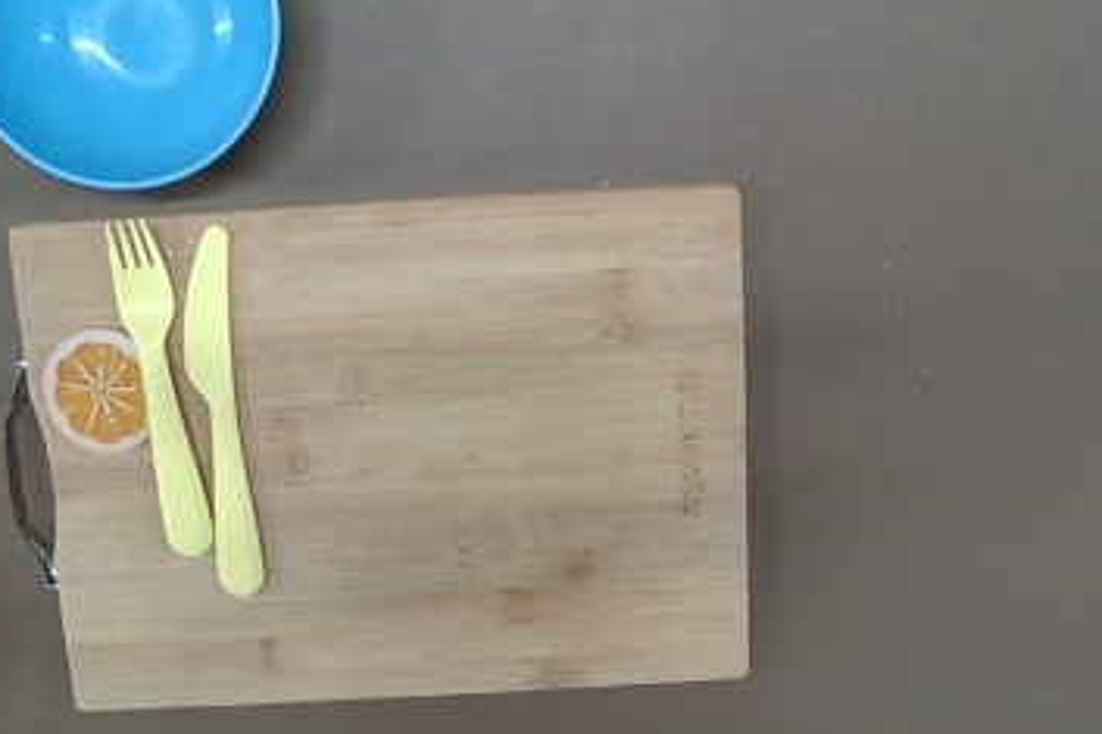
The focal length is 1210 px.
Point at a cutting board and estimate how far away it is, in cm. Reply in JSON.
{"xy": [491, 388], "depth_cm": 55.4}
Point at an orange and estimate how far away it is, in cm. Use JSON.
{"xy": [95, 404], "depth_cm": 55.1}
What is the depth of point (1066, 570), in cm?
58.6
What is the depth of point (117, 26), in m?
0.521
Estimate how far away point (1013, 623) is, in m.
0.591
